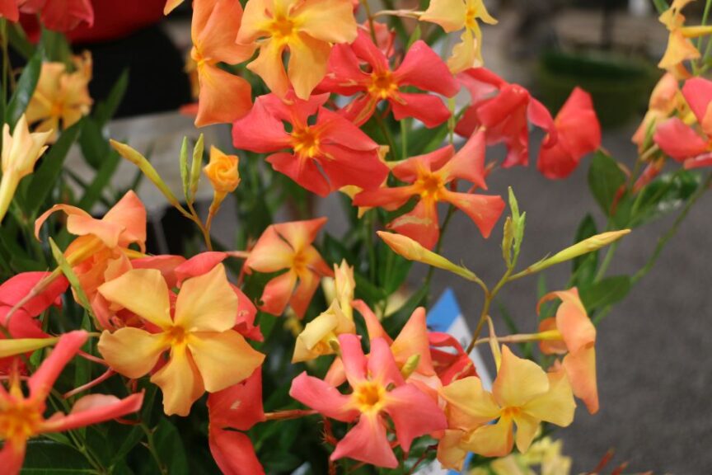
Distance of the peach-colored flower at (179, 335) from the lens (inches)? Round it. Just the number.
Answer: 16
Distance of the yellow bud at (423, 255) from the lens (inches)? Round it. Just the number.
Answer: 16
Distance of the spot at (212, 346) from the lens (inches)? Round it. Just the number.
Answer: 15
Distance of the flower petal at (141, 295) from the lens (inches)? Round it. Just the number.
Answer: 15
